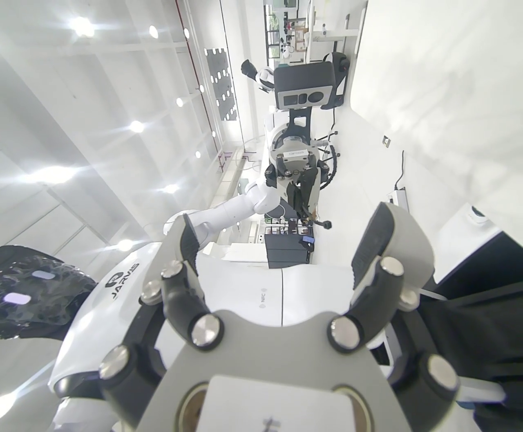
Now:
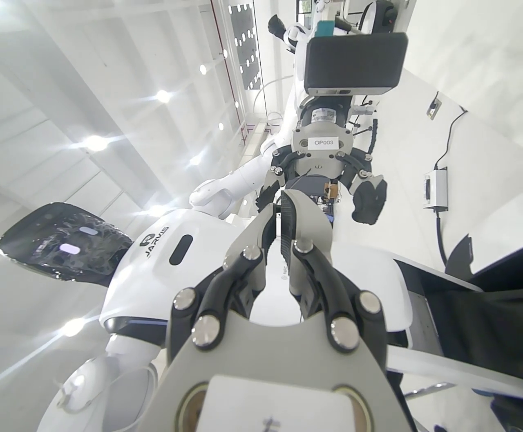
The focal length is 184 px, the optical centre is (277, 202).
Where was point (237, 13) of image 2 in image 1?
[213, 55]
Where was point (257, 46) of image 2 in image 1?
[232, 83]
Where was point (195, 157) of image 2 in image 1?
[171, 185]
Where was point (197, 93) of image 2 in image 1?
[173, 123]
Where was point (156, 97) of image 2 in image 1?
[129, 127]
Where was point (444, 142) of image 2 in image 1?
[399, 166]
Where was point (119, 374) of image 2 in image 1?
out of view
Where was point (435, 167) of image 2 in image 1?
[395, 188]
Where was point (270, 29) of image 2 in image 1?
[243, 71]
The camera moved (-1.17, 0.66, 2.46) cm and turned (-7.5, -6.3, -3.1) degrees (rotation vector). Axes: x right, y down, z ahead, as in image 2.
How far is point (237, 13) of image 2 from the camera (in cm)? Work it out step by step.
Match in image 1: (213, 55)
Lens distortion: small
With the camera's turn undone = (213, 55) rotated by (7.5, 6.3, 3.1) degrees = (238, 13)
Disparity in x = 238 - 237 = 1 px, too small to triangulate
Depth by eye ≈ 574.5 cm
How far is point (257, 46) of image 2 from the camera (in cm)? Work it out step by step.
Match in image 1: (232, 83)
Lens distortion: small
With the camera's turn undone = (232, 83) rotated by (7.5, 6.3, 3.1) degrees = (257, 46)
Disparity in x = 257 - 257 = 0 px, too small to triangulate
Depth by eye ≈ 614.3 cm
